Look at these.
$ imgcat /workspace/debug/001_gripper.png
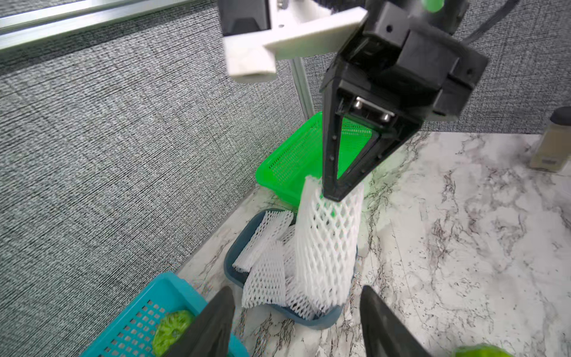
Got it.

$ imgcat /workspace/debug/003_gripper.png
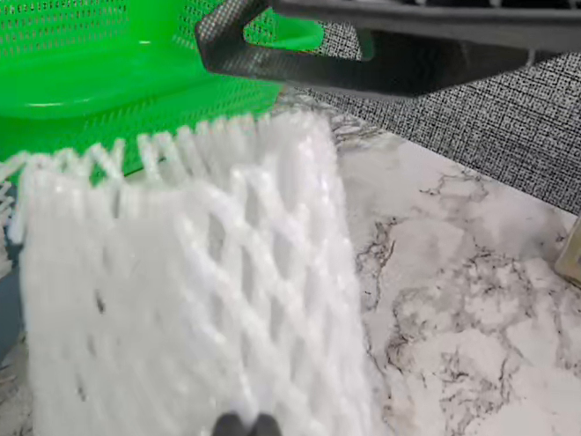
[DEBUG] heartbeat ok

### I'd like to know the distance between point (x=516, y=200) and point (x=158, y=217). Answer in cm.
The distance from point (x=516, y=200) to point (x=158, y=217) is 54.8 centimetres.

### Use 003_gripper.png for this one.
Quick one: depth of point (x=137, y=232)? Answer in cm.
As far as I can tell, point (x=137, y=232) is 9.7 centimetres from the camera.

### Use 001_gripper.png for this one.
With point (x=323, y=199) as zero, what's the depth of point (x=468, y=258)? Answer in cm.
Point (x=468, y=258) is farther from the camera than point (x=323, y=199) by 15.1 centimetres.

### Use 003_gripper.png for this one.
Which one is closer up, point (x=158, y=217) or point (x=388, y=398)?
Checking point (x=158, y=217) against point (x=388, y=398), the one with less depth is point (x=158, y=217).

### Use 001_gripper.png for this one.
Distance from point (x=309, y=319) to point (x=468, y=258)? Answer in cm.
The Euclidean distance from point (x=468, y=258) to point (x=309, y=319) measures 27.4 centimetres.

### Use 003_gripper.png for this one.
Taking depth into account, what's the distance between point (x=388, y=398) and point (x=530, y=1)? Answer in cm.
Going straight from point (x=388, y=398) to point (x=530, y=1) covers 27.0 centimetres.

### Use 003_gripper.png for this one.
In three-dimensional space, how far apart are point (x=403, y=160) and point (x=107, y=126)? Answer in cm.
Point (x=403, y=160) and point (x=107, y=126) are 32.1 centimetres apart.

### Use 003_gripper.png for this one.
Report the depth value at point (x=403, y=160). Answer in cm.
Point (x=403, y=160) has a depth from the camera of 59.9 centimetres.

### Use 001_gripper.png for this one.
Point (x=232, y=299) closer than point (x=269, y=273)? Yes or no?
Yes.

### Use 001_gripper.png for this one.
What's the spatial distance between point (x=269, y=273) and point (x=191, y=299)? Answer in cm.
In the real scene, point (x=269, y=273) and point (x=191, y=299) are separated by 12.3 centimetres, point to point.

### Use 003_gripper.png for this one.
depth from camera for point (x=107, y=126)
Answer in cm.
From where the picture was taken, point (x=107, y=126) is about 37.5 centimetres away.

